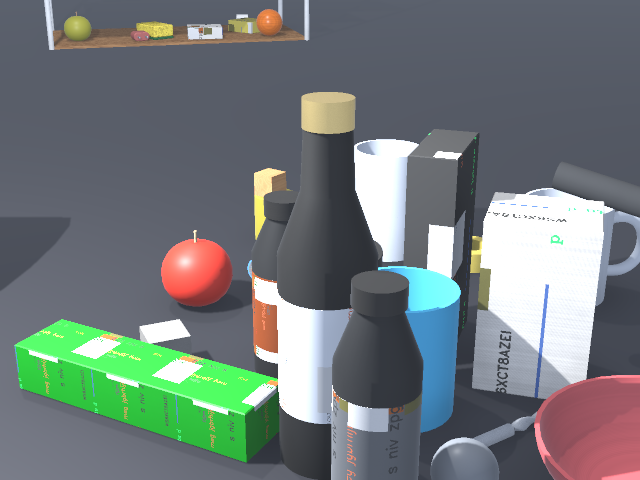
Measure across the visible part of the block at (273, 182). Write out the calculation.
Physical span ≈ 3.1 cm
Endpoints: (254, 182), (285, 182)
Span in pixels = 285 − 254 = 31 px
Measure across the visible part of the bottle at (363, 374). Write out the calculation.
Physical span ≈ 4.7 cm
Endpoints: (332, 374), (422, 375)
Span in pixels = √((422 − 332)² + (375 − 374)²) = 90 px
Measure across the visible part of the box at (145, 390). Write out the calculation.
Physical span ≈ 5.9 cm
Endpoints: (136, 426), (158, 346)
Span in pixels = √((158 − 136)² + (426 − 346)²) = 83 px
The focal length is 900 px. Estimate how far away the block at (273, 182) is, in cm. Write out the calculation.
Depth = focal length × physical span / span in pixels = 900 × 3.1 / 31 = 90.0 cm
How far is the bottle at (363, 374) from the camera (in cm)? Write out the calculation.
Depth = focal length × physical span / span in pixels = 900 × 4.7 / 90 = 47.0 cm
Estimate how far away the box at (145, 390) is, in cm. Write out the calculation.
Depth = focal length × physical span / span in pixels = 900 × 5.9 / 83 = 64.0 cm
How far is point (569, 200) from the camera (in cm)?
64.7
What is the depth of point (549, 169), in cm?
118.7
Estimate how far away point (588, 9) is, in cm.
293.6
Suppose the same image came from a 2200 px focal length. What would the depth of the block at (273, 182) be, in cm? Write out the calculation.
Depth = focal length × physical span / span in pixels = 2200 × 3.1 / 31 = 220.0 cm
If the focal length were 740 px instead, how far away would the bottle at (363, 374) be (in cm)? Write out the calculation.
Depth = focal length × physical span / span in pixels = 740 × 4.7 / 90 = 38.6 cm
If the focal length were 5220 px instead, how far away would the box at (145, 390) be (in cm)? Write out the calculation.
Depth = focal length × physical span / span in pixels = 5220 × 5.9 / 83 = 371.1 cm
